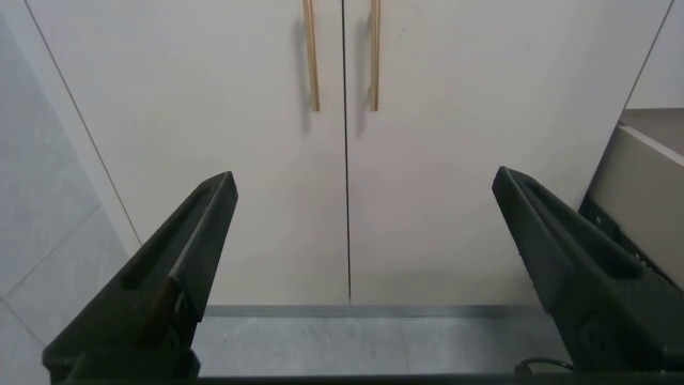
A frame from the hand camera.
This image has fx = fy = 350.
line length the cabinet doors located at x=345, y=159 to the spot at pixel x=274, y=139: 11.6 cm.
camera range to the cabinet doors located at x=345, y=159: 55.5 cm.
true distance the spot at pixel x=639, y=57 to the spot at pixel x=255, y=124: 53.4 cm.
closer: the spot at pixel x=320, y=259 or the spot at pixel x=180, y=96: The spot at pixel x=180, y=96.
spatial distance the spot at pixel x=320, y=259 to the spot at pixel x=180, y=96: 37.3 cm.
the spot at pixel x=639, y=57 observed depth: 46.0 cm.
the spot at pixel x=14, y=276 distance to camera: 46.6 cm.
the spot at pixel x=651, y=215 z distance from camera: 48.2 cm.
